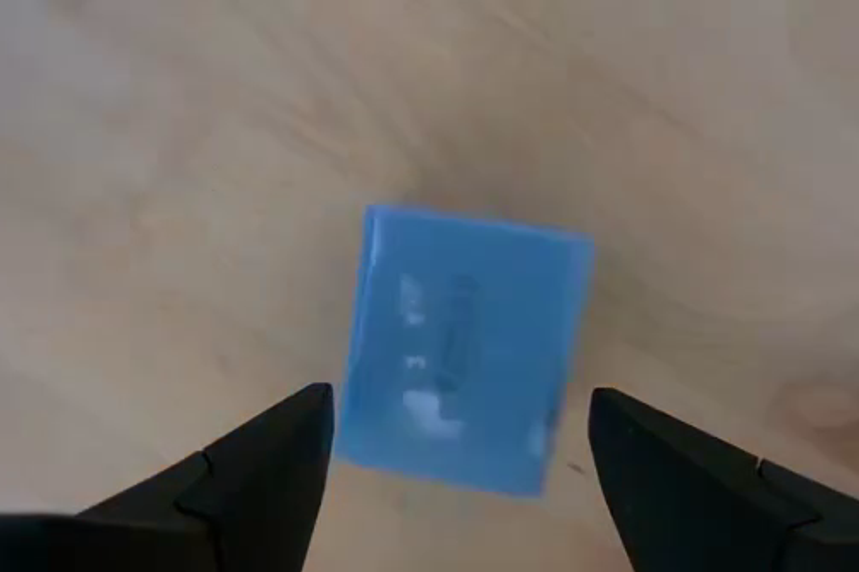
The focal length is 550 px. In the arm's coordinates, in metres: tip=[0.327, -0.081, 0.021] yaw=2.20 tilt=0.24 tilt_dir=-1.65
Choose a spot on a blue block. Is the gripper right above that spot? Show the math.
Blue block: pixel (465, 349)
Going straight down, the gripper lands at: (459, 407)
Gap right in the image ≈ 0.001 m
Gap up in the image ≈ 0.012 m
Image right, in the arm's axes = (cos(yaw), sin(yaw)) = (cos(2.20), sin(2.20)) = (-0.589, 0.808)
Image up, in the arm's axes = (-sin(yaw), cos(yaw)) = (-0.808, -0.589)
Move = gap right · image right + gap up · image up = 0.001 · (-0.589, 0.808) + 0.012 · (-0.808, -0.589) = (-0.010, -0.006) m
Goal = tip + move = (0.327, -0.081) + (-0.010, -0.006) = (0.317, -0.087) m
Distance to move = √((-0.010)² + (-0.006)²) = 0.012 m
Lined up (within 0.02 m)? 0.012 < 0.02, so yes
